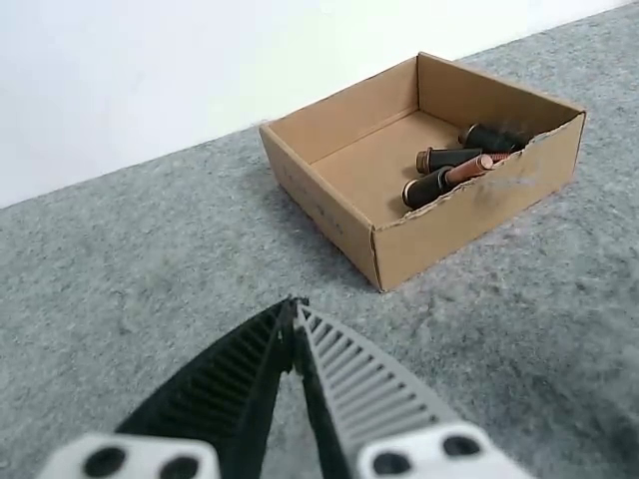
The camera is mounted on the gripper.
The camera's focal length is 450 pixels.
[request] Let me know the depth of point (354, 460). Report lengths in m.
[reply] 0.074m
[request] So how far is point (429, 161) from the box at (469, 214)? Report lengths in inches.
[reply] 2.8in
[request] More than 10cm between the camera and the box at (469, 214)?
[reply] yes
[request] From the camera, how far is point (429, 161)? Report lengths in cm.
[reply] 31.1cm
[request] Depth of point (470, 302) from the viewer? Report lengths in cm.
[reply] 23.8cm
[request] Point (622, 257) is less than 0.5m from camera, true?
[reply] yes
